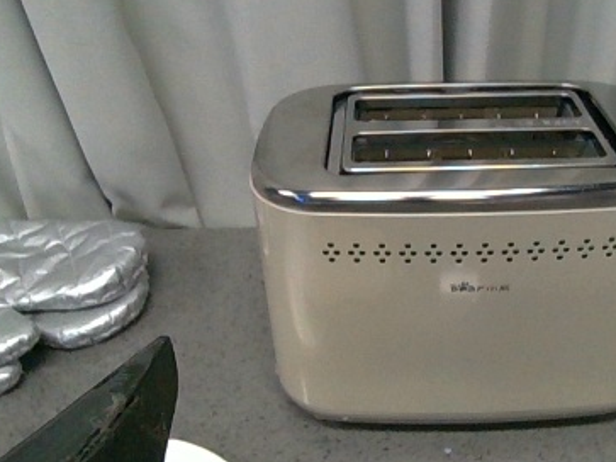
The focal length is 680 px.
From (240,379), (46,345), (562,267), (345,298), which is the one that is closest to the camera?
(562,267)

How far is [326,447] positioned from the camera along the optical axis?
43.4 centimetres

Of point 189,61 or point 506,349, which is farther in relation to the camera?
point 189,61

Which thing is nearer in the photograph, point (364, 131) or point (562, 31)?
point (364, 131)

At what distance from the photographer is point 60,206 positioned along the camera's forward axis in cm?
64.7

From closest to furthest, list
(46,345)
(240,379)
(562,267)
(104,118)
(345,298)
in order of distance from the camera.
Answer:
(562,267) < (345,298) < (240,379) < (46,345) < (104,118)

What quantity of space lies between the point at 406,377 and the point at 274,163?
0.489 ft

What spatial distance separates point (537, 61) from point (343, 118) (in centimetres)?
27.7

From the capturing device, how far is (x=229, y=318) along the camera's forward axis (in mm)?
549

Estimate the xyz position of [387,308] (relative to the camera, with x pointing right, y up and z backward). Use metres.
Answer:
(0.045, -0.043, -0.374)

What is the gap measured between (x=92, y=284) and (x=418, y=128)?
0.922ft

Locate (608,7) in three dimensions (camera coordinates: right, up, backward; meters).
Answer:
(0.246, 0.183, -0.521)

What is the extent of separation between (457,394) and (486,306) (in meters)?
0.07

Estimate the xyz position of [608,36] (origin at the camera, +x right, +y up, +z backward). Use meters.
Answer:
(0.250, 0.162, -0.531)

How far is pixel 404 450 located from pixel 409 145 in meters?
0.19

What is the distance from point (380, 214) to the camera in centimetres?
33.8

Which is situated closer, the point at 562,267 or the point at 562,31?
the point at 562,267

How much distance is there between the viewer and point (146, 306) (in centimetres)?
57.0

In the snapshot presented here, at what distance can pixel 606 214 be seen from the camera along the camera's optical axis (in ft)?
1.08

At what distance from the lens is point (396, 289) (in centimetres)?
36.5

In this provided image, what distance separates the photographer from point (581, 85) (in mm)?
439

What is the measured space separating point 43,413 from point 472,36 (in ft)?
1.41

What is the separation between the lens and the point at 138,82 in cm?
58.3
